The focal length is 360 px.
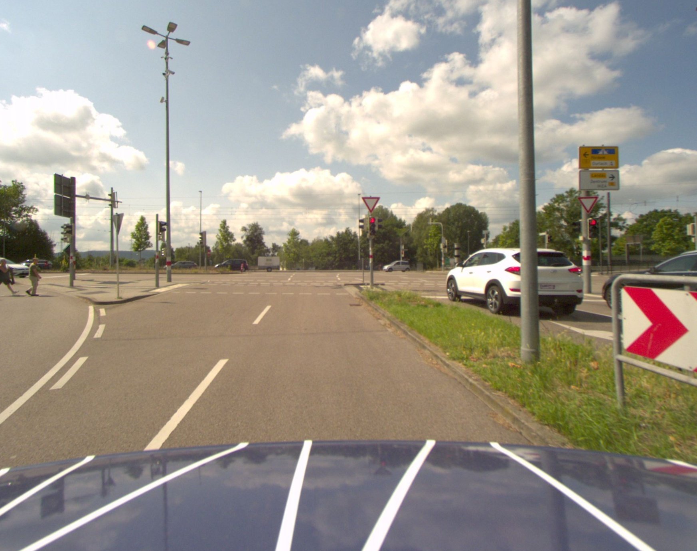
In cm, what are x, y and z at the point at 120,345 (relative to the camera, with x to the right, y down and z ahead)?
(-443, 135, 658)

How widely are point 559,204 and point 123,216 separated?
274ft

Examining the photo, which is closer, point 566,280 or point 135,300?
point 566,280

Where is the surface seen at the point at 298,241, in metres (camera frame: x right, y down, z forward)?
(-8.49, -5.53, 57.65)

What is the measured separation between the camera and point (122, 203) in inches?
972

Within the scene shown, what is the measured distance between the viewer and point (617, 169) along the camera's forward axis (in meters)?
16.3

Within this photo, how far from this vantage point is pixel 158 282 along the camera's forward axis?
2035cm

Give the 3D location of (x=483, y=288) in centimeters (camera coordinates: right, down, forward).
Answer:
(338, 33, 988)

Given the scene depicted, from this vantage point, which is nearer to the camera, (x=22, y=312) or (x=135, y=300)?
(x=22, y=312)

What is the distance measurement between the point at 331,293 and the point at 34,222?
188 feet

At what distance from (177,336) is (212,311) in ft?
11.1

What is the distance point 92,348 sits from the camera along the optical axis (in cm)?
630

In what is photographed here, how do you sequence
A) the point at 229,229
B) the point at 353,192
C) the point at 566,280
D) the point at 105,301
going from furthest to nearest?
the point at 229,229 > the point at 353,192 > the point at 105,301 > the point at 566,280

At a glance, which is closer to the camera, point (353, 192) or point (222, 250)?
point (353, 192)

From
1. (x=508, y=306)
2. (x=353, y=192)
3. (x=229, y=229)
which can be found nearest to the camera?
(x=508, y=306)

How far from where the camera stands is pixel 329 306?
32.0ft

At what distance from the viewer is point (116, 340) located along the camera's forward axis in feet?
22.8

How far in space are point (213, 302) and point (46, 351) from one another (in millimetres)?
6586

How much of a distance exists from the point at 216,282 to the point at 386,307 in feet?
46.4

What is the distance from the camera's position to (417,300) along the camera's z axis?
9202 mm

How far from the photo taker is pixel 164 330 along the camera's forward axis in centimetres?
804

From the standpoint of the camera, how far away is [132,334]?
7.49 meters

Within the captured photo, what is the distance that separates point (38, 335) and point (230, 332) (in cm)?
421
